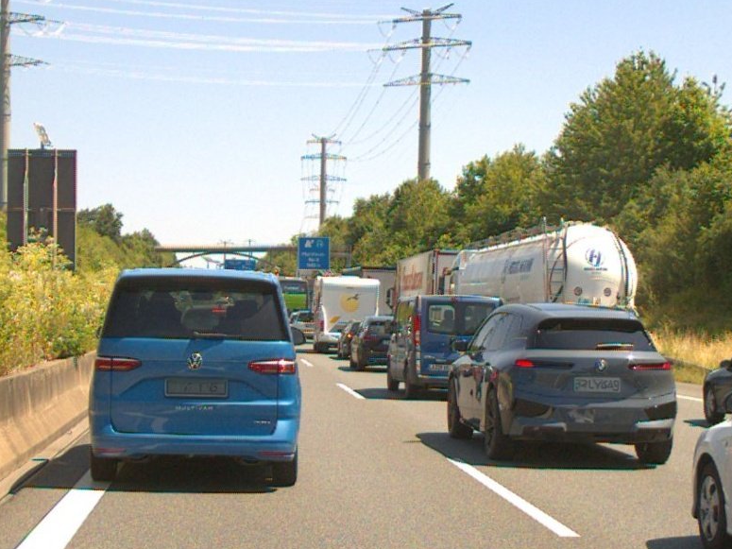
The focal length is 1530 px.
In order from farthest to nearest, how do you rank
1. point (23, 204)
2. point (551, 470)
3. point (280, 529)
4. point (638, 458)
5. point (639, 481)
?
1. point (23, 204)
2. point (638, 458)
3. point (551, 470)
4. point (639, 481)
5. point (280, 529)

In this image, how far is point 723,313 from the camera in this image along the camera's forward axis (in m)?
58.6

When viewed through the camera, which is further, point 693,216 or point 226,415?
point 693,216

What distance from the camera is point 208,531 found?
10.8m

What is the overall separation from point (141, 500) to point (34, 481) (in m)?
1.97

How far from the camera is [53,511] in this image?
1139 cm

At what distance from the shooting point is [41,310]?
20.4 meters

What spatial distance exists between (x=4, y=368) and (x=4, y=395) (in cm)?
30

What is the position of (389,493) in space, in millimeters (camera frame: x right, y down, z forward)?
(201, 1823, 13270)

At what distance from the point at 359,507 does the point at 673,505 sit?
8.78 feet

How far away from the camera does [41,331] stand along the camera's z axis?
20507mm

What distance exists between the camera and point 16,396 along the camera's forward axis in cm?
1628

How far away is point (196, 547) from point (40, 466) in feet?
19.3

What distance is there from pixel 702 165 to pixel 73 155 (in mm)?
53779

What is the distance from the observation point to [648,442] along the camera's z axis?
17.3 meters

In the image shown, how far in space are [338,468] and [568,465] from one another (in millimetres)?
2554

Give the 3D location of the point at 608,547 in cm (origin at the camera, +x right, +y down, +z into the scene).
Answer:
(166, 178, 1048)

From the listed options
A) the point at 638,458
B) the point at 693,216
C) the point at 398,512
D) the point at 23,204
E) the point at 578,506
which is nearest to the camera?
the point at 398,512

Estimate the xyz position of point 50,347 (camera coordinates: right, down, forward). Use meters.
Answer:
(-4.36, 0.96, 20.91)

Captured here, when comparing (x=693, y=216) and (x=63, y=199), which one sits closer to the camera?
(x=63, y=199)

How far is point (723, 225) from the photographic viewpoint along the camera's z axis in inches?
2351

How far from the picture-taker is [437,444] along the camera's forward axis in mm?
18512
